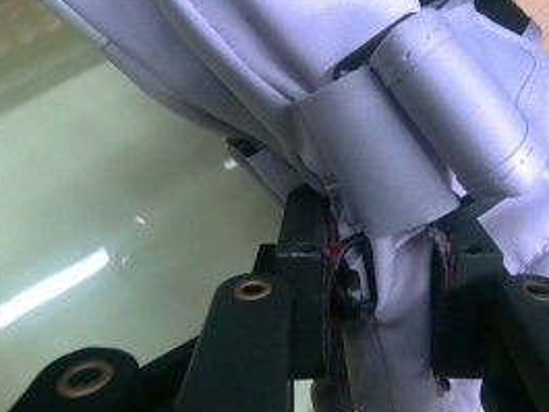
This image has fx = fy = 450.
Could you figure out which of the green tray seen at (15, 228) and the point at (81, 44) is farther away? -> the point at (81, 44)
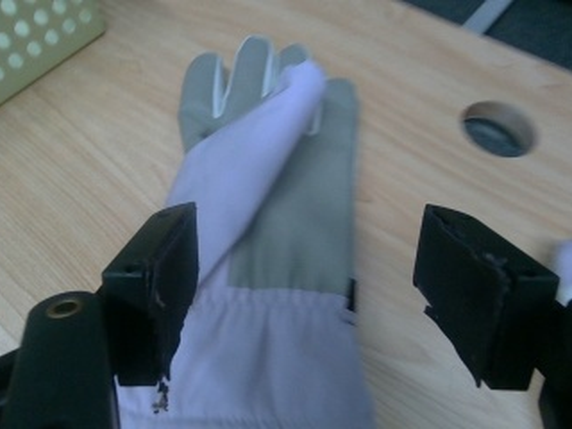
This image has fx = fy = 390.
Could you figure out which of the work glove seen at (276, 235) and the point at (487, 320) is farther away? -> the work glove seen at (276, 235)
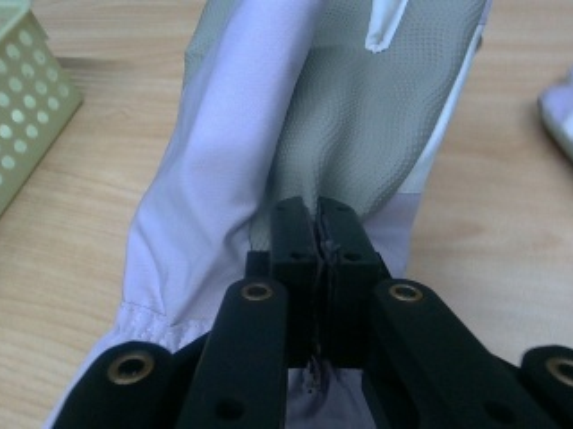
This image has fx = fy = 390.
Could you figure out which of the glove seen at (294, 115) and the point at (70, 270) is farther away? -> the point at (70, 270)
